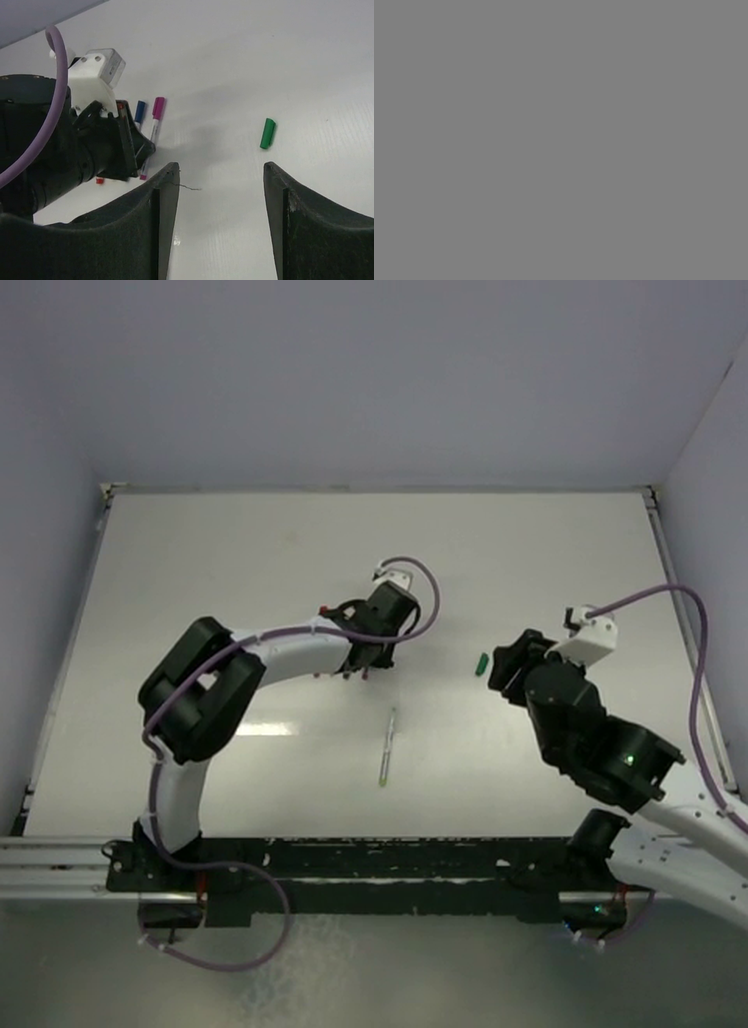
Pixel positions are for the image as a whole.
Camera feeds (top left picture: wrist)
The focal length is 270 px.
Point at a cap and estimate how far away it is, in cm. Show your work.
Position in the image: (266, 134)
Endpoints: (264, 149), (271, 119)
Apparent size = √((271 - 264)² + (149 - 119)²) = 31 px
Actual size ≈ 4.2 cm
Distance from the camera = focal length · actual size / apparent size = 270 · 4.2 / 31 = 36.6 cm
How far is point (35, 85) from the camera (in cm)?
20.9
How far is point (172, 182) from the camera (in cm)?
12.6
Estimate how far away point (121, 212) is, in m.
0.080
